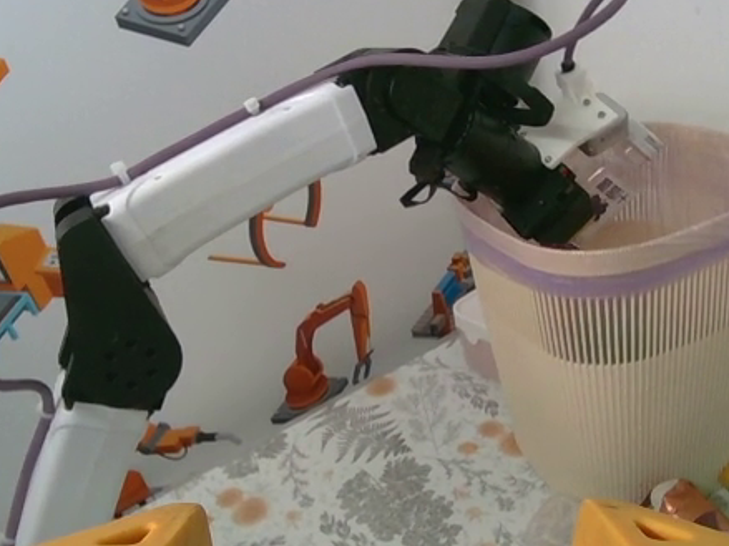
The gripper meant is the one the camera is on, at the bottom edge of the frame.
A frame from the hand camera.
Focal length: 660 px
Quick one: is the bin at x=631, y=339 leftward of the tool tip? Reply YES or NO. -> NO.
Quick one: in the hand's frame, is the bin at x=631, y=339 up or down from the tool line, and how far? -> 17.3 centimeters down.
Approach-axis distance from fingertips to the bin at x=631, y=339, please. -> About 35.4 centimeters.
